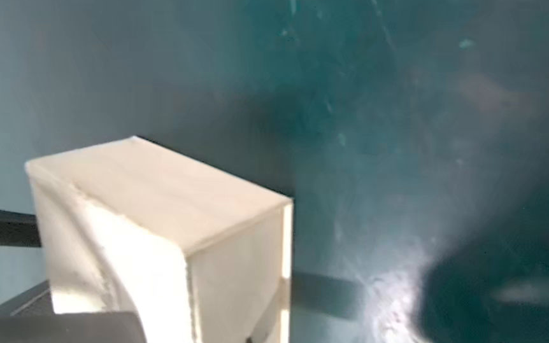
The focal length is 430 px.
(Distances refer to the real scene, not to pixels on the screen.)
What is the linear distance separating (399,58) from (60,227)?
0.351 ft

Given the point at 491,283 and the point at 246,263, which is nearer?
the point at 491,283

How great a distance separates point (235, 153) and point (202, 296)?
0.043 metres

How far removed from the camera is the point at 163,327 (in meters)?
0.112

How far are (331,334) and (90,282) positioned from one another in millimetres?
72

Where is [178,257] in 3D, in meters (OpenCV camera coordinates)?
(-0.021, 0.018, 0.099)

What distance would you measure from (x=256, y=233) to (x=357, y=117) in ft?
0.125

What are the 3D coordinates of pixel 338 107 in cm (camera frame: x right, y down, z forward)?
(1.6, -1.4, 10.3)

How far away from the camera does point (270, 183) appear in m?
0.124

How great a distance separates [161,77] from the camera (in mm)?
147

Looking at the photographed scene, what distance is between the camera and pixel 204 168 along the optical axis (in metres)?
0.138

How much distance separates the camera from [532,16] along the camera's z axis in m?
0.072

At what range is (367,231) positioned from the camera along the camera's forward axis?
105mm

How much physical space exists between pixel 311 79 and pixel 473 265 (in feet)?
0.183

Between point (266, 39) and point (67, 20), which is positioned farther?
point (67, 20)

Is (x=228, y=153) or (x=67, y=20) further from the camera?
(x=67, y=20)

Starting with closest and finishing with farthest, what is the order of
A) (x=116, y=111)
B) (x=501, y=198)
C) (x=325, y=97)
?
(x=501, y=198) < (x=325, y=97) < (x=116, y=111)

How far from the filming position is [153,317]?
11.4 cm

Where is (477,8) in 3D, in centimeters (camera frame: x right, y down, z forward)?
(3.9, -2.9, 7.8)

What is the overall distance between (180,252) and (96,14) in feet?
0.346

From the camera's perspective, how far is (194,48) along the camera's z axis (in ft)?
0.437

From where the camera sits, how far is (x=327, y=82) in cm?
10.4

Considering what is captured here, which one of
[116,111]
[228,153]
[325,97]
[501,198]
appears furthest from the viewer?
[116,111]
